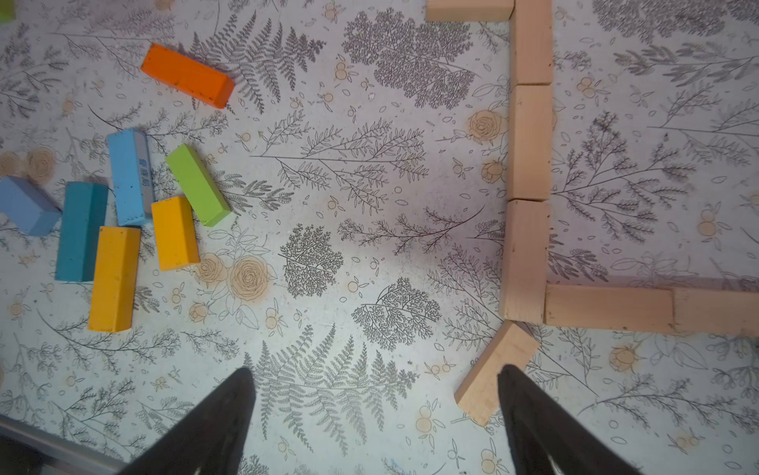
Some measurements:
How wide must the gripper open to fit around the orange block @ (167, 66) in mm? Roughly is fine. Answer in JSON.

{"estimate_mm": 31}

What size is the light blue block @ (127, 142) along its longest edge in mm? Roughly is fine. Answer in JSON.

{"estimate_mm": 90}

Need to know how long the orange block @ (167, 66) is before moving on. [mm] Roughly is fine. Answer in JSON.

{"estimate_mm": 93}

